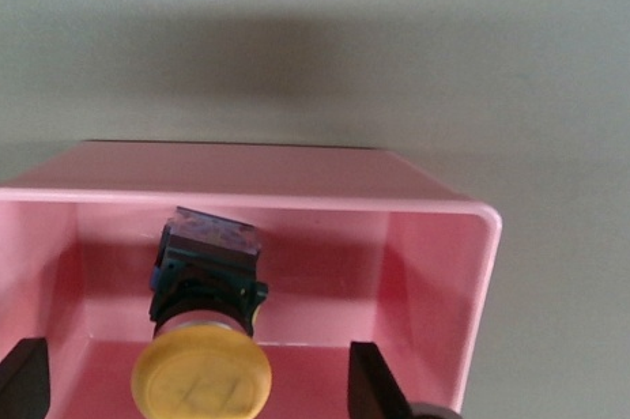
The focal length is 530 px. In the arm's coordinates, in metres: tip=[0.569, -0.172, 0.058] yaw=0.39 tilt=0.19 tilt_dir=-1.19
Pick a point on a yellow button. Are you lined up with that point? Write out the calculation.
Yellow button: pixel (203, 376)
Where the gripper would land: (204, 355)
Error right in the image ≈ 0.002 m
Error up in the image ≈ 0.009 m (as if seen from straight overhead; perspective puts the point's pixel below the landing spot)
Image right, in the arm's axes = (cos(yaw), sin(yaw)) = (cos(0.39), sin(0.39)) = (0.925, 0.380)
Image up, in the arm's axes = (-sin(yaw), cos(yaw)) = (-0.380, 0.925)
Move = error right × image right + error up × image up = 0.002 × (0.925, 0.380) + 0.009 × (-0.380, 0.925) = (-0.002, 0.009) m
Target = tip + move = (0.569, -0.172) + (-0.002, 0.009) = (0.567, -0.163) m
Distance to move = √((-0.002)² + 0.009²) = 0.009 m
Lined up (within 0.02 m)? 0.009 < 0.02, so yes
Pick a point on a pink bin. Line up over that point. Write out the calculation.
Pink bin: pixel (378, 256)
Where the gripper would land: (204, 355)
Error right in the image ≈ 0.071 m
Error up in the image ≈ 0.002 m
Image right, in the arm's axes = (cos(yaw), sin(yaw)) = (cos(0.39), sin(0.39)) = (0.925, 0.380)
Image up, in the arm's axes = (-sin(yaw), cos(yaw)) = (-0.380, 0.925)
Move = error right × image right + error up × image up = 0.071 × (0.925, 0.380) + 0.002 × (-0.380, 0.925) = (0.065, 0.029) m
Target = tip + move = (0.569, -0.172) + (0.065, 0.029) = (0.634, -0.143) m
Distance to move = √(0.065² + 0.029²) = 0.071 m
Lined up to begin with (within 0.02 m)? 0.071 ≥ 0.02, so no
